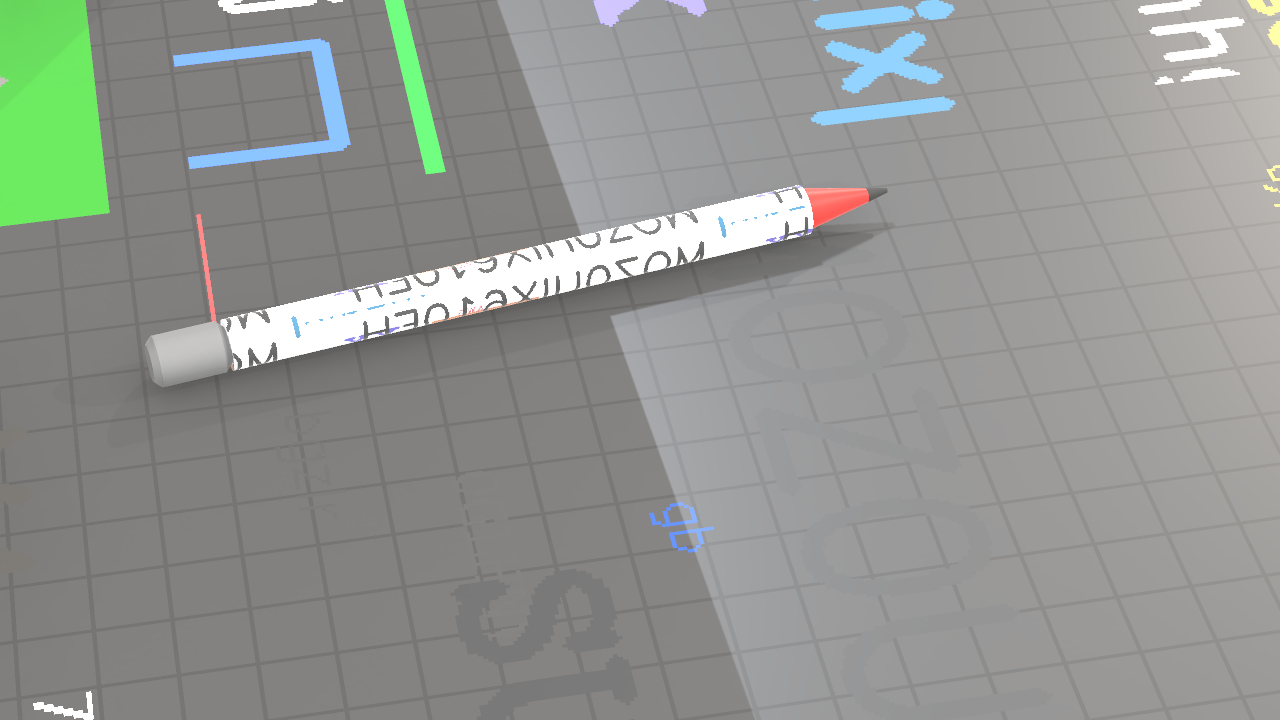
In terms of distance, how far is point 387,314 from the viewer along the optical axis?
1.468ft

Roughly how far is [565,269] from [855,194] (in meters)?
0.05

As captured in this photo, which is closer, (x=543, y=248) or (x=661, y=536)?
(x=661, y=536)

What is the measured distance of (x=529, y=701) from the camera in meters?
0.40

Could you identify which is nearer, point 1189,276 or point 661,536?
point 661,536

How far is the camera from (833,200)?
0.47 meters

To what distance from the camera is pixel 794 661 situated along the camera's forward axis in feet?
1.32

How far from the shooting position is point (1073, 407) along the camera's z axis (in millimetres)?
440

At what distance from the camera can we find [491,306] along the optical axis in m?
0.45

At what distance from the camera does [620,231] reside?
458mm

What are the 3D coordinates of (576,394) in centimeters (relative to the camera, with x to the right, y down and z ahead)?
(-0.9, 0.5, 44.2)

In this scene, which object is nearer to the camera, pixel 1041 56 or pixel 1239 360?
pixel 1239 360

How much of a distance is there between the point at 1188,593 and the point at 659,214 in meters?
0.10

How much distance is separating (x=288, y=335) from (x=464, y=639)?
6.0 cm

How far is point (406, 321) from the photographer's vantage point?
449 millimetres

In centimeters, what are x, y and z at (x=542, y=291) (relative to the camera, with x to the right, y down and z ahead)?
(-1.4, -1.0, 45.4)

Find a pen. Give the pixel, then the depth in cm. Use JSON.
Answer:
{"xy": [494, 282], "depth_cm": 45.1}
